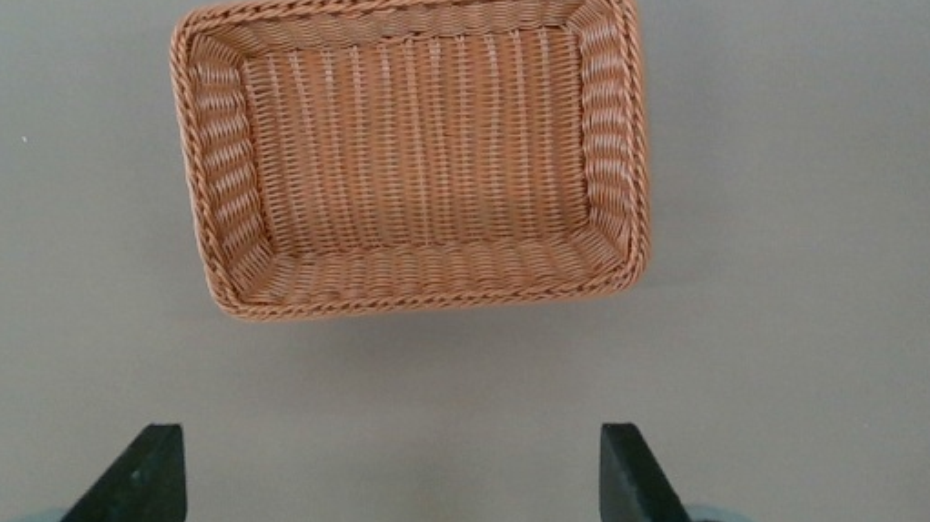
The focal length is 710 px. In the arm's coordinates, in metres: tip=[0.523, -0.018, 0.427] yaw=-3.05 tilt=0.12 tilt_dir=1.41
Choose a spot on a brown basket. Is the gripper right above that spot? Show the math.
Brown basket: at (430, 146)
Spot straight below the gripper: (441, 144)
Offset right in the picture ~ -0.009 m
Offset up in the picture ~ -0.001 m
Picture right, in the arm's axes = (cos(yaw), sin(yaw)) = (cos(-3.05), sin(-3.05)) = (-0.996, -0.091)
Picture up, in the arm's axes = (-sin(yaw), cos(yaw)) = (0.091, -0.996)
Move = offset right * picture right + offset up * picture up = -0.009 * (-0.996, -0.091) + (-0.001) * (0.091, -0.996) = (0.009, 0.002) m
Target = tip + move = (0.523, -0.018) + (0.009, 0.002) = (0.532, -0.016) m
Length of the move = sqrt(0.009**2 + 0.002**2) = 0.009 m
Lined up (within 0.02 m)? 0.009 < 0.02, so yes
